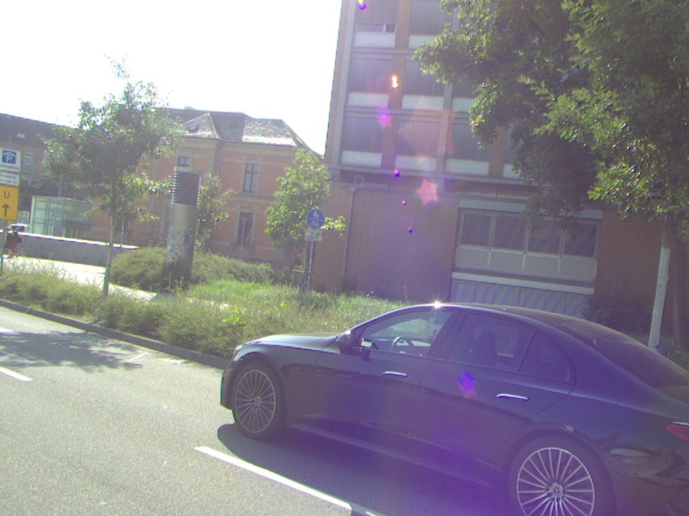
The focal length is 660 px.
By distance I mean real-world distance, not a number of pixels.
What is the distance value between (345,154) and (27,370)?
35.4 m

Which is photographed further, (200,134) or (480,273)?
(200,134)

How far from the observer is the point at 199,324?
11.5 metres

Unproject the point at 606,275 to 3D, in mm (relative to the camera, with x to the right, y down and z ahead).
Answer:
(10220, 640, 24781)

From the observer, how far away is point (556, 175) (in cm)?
1377

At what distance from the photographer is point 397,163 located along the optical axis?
4151 centimetres

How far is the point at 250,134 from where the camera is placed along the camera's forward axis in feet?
196

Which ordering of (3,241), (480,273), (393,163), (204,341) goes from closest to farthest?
(204,341) < (480,273) < (393,163) < (3,241)

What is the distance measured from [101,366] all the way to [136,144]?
19.5 ft

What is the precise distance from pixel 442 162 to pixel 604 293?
1746 cm

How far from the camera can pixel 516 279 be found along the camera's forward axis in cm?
2634

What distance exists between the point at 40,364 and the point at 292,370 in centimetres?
476

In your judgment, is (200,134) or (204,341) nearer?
(204,341)

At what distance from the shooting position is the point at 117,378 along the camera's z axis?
8.51m

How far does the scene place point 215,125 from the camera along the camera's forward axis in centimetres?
6135

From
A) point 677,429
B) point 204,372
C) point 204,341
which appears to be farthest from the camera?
point 204,341

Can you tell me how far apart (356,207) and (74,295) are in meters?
15.7

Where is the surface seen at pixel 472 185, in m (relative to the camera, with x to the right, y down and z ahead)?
(7.90, -4.29, 40.15)

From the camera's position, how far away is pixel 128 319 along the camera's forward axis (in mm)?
13035

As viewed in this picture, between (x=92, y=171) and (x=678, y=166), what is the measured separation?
436 inches

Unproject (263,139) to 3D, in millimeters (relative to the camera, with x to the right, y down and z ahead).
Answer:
(-6770, -9776, 58741)

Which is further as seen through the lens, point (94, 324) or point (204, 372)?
point (94, 324)

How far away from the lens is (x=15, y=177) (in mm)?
19397
